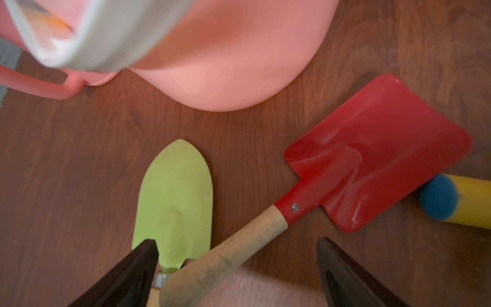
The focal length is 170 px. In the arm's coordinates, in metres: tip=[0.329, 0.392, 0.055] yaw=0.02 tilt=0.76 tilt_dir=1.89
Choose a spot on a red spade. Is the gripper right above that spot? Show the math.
Red spade: at (371, 164)
Where the gripper would land: (248, 241)
Error right in the image ~ 0.082 m
Error up in the image ~ 0.046 m
Image right, in the arm's axes = (cos(yaw), sin(yaw)) = (cos(0.02), sin(0.02)) = (1.000, 0.020)
Image up, in the arm's axes = (-sin(yaw), cos(yaw)) = (-0.020, 1.000)
Move = error right * image right + error up * image up = 0.082 * (1.000, 0.020) + 0.046 * (-0.020, 1.000) = (0.081, 0.048) m
Goal = tip + move = (0.329, 0.392) + (0.081, 0.048) = (0.410, 0.440) m
Length of the move = sqrt(0.081**2 + 0.048**2) = 0.094 m
Lined up (within 0.02 m)? 0.094 >= 0.02, so no
